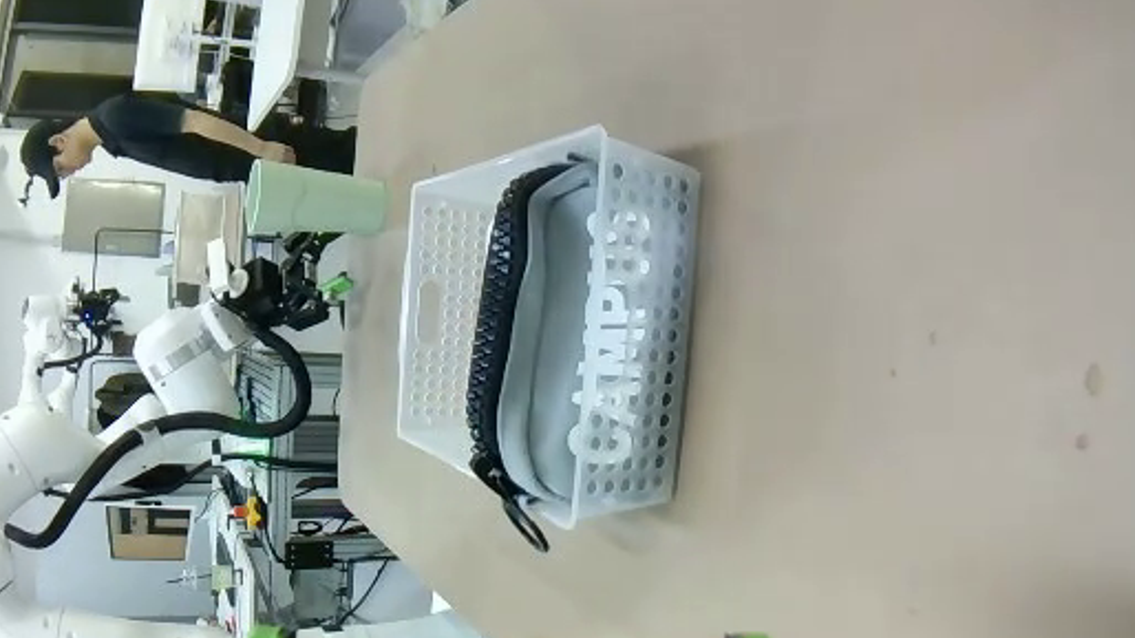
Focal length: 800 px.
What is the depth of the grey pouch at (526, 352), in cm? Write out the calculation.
Actual span ≈ 20.1 cm
Edges: (514, 522), (541, 169)
Apparent span = sqrt((541 - 514)^2 + (522 - 169)^2) = 354 px
Depth = focal length * actual span / apparent span = 800 * 20.1 / 354 = 45.4 cm
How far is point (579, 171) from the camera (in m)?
0.42
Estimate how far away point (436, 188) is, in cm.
62.0
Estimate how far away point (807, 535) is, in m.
0.36
